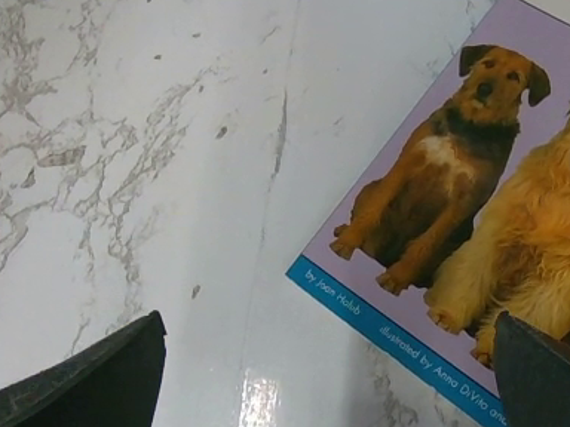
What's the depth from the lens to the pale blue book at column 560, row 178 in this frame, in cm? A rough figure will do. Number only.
23

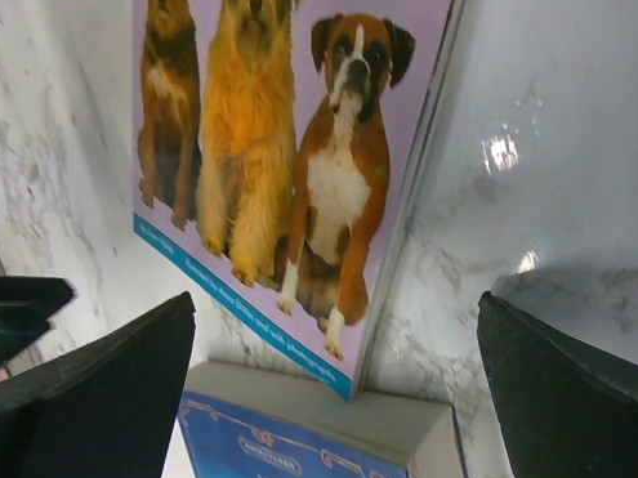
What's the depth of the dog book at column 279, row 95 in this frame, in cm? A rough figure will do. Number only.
17

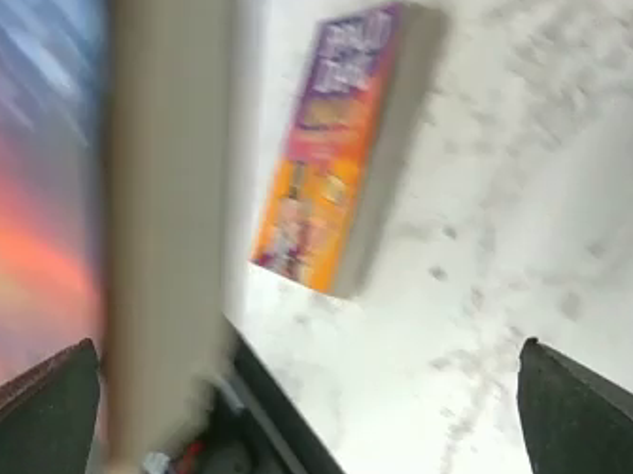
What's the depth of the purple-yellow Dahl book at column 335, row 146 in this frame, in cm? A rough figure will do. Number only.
51

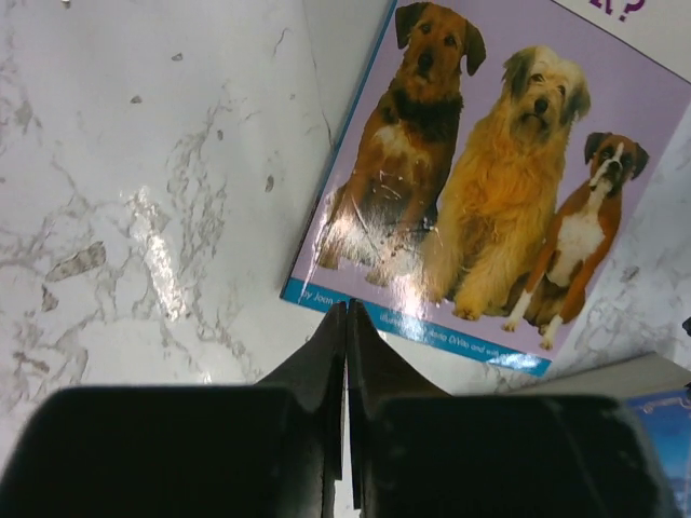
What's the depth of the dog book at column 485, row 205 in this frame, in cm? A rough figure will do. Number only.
20

